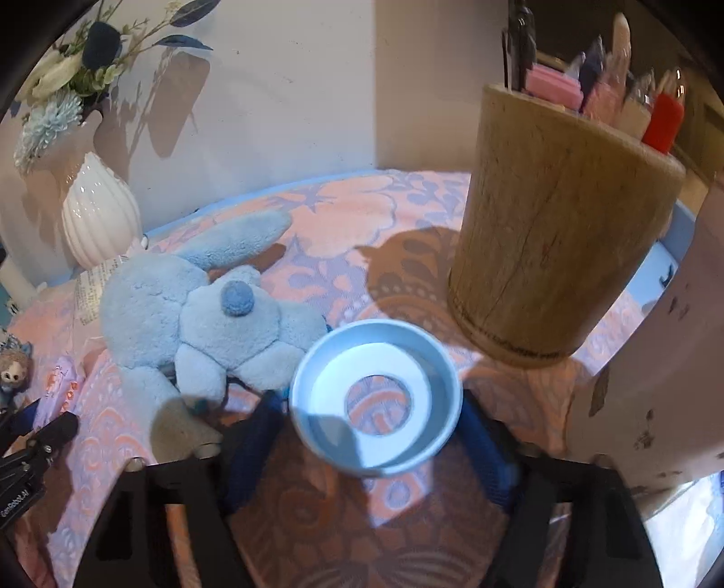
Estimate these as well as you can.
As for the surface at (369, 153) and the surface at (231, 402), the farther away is the surface at (369, 153).
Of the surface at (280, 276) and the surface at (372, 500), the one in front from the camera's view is the surface at (372, 500).
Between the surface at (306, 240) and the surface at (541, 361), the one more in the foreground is the surface at (541, 361).
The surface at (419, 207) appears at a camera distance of 0.210 meters.
